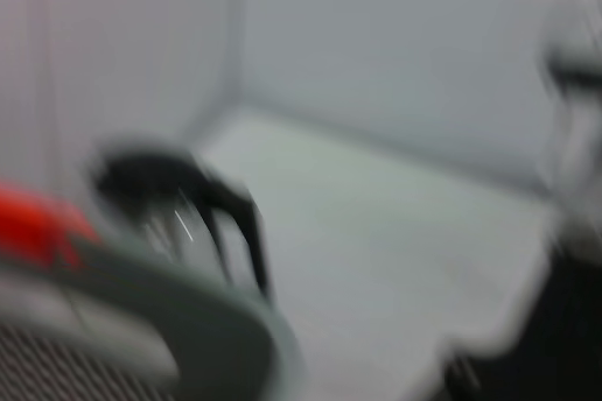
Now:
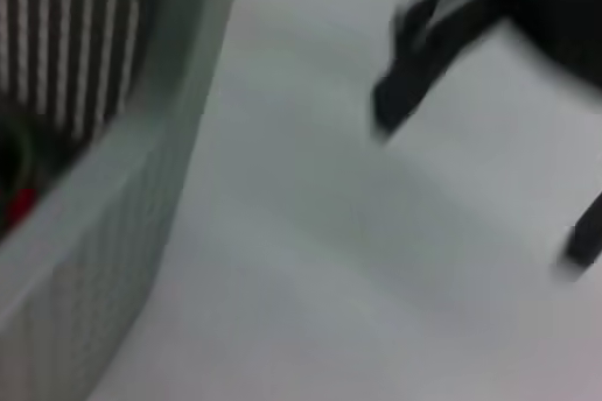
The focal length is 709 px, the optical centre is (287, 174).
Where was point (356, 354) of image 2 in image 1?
out of view
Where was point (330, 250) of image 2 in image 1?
out of view
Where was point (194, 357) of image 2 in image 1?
out of view
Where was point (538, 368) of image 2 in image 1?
out of view
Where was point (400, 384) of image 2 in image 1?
out of view
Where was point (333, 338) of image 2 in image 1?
out of view
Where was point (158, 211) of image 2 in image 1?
out of view
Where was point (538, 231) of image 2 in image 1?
out of view
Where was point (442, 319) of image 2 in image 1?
out of view
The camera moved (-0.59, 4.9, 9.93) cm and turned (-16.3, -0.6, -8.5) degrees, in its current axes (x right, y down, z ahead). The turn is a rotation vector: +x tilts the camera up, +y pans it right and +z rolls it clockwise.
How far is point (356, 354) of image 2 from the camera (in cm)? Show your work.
Match in image 1: out of view, so can't triangulate
Depth: about 31.7 cm
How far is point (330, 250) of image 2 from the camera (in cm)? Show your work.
Match in image 1: out of view, so can't triangulate
Depth: about 34.8 cm
